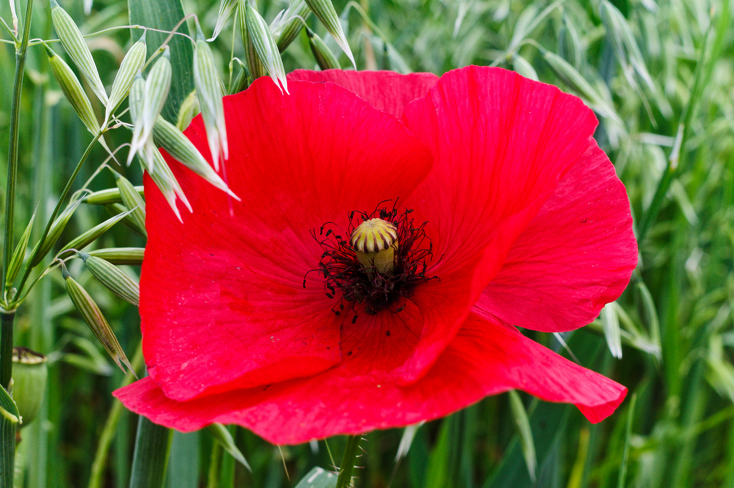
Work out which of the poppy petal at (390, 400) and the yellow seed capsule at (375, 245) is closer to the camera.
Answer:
The poppy petal.
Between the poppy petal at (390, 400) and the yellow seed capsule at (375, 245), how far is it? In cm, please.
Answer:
3.6 centimetres.
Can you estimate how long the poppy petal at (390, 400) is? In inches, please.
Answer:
2.7 inches.
